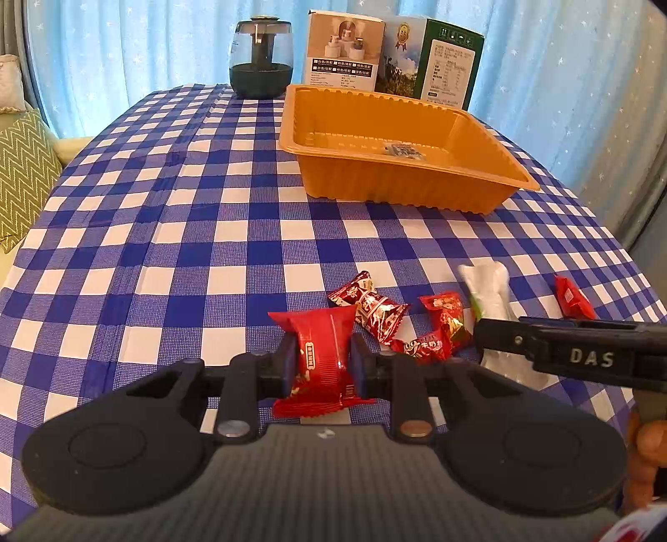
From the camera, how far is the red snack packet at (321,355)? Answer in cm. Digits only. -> 13.7
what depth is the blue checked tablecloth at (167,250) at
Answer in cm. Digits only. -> 23.1
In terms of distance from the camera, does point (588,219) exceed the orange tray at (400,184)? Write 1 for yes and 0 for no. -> 1
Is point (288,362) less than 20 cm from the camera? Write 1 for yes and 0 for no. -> 1
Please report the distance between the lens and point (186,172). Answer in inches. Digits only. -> 12.4
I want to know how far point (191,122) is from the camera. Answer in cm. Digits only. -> 41.5
